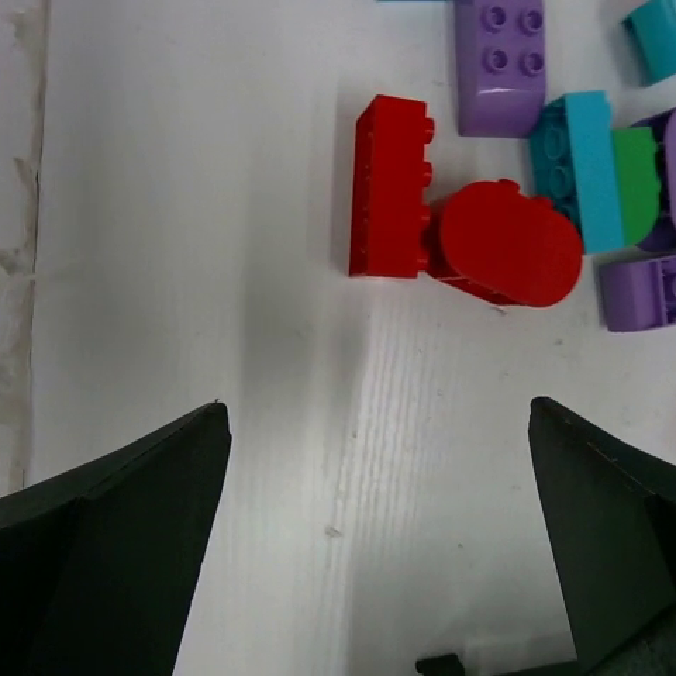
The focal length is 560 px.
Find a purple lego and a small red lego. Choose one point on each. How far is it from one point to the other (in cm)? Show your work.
Purple lego: at (500, 42), depth ≈ 21.6 cm
Small red lego: at (503, 247), depth ≈ 21.2 cm
Difference across the image ≈ 8.1 cm
Depth difference = 21.6 - 21.2 = 0.4 cm
Total distance = √(difference across the image² + depth difference²) = √(8.1² + 0.4²) = 8.1 cm
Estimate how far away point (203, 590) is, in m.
0.220
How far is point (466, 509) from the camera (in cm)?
25.2
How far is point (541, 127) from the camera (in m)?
0.234
